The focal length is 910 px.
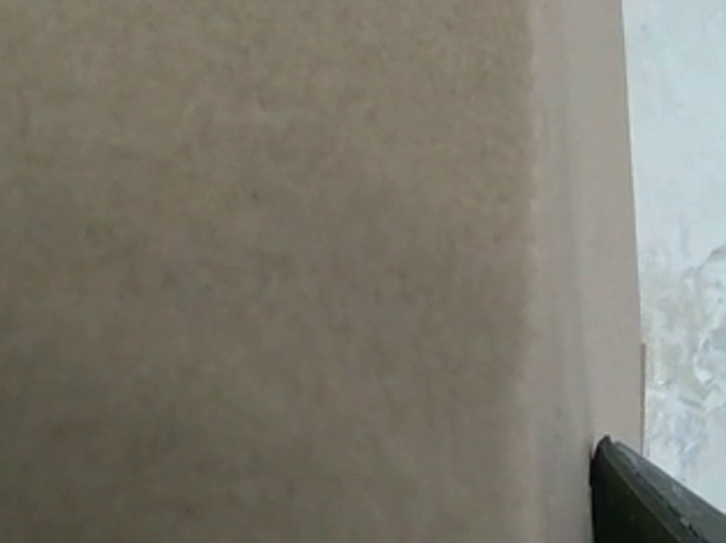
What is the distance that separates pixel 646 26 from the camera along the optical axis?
0.393 m

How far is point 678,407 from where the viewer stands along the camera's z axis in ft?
1.512

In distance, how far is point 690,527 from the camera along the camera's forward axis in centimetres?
9.8

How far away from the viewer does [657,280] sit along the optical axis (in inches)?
16.95

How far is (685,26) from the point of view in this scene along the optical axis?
40.7cm

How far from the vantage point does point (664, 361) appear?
17.60 inches

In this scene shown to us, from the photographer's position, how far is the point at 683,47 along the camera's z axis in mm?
408

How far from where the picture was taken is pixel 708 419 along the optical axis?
47.9cm

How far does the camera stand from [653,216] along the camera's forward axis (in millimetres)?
420
